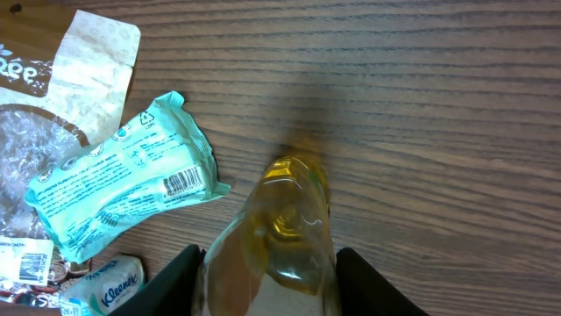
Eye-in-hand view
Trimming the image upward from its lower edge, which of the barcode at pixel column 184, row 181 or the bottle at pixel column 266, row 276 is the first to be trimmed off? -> the bottle
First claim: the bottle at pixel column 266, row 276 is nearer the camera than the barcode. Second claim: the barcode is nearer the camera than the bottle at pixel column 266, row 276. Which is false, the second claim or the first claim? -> the second claim
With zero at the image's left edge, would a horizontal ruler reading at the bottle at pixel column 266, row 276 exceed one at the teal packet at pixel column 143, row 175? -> yes
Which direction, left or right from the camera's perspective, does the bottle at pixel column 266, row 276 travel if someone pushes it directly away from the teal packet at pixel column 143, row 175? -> right
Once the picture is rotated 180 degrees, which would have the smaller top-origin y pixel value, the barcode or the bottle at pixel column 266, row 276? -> the bottle
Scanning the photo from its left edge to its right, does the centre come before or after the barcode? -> after
